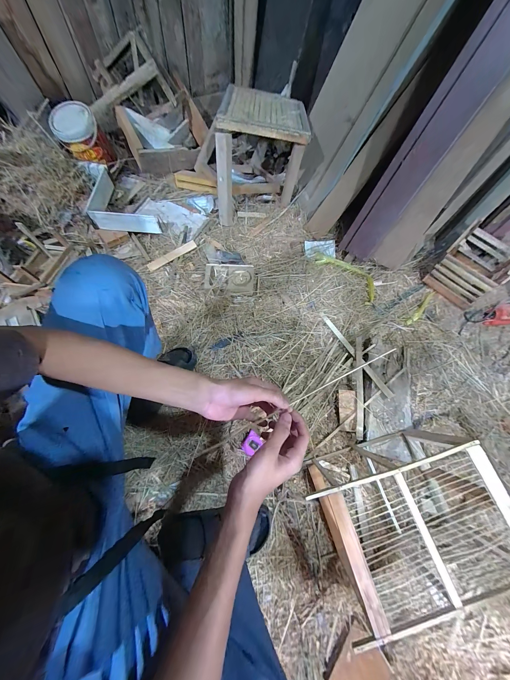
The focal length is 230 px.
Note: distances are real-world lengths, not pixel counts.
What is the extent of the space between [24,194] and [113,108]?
0.59 meters

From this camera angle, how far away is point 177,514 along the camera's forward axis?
1.998ft

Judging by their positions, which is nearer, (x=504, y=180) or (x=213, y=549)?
(x=213, y=549)

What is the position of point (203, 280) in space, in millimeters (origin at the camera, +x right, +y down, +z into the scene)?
(-211, -244, 927)

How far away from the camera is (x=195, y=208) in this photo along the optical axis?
1.05 meters

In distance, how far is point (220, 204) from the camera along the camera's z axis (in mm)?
1076

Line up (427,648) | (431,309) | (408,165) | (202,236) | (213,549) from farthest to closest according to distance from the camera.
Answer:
1. (202,236)
2. (431,309)
3. (408,165)
4. (427,648)
5. (213,549)

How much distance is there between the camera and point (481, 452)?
43.3 centimetres

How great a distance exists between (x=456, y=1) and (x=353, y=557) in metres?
1.33

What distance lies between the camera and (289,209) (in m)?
1.14

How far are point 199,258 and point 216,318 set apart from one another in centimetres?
30.6

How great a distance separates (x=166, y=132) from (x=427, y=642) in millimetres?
2078

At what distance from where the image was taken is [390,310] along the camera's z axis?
2.857 ft

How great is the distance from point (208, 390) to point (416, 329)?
2.775ft

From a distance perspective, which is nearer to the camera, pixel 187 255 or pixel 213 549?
pixel 213 549

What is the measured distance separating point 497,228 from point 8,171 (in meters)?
1.83

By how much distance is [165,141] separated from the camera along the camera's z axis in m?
1.16

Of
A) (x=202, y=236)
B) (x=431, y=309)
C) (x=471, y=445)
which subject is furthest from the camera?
(x=202, y=236)

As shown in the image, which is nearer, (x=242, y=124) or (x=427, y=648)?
(x=427, y=648)

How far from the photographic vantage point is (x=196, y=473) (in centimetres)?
63.5

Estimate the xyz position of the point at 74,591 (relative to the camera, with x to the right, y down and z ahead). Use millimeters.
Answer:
(-242, 337, 305)

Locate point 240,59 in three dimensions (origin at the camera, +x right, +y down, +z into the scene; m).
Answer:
(-0.098, -1.868, 1.516)

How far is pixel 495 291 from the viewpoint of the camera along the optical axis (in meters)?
0.89
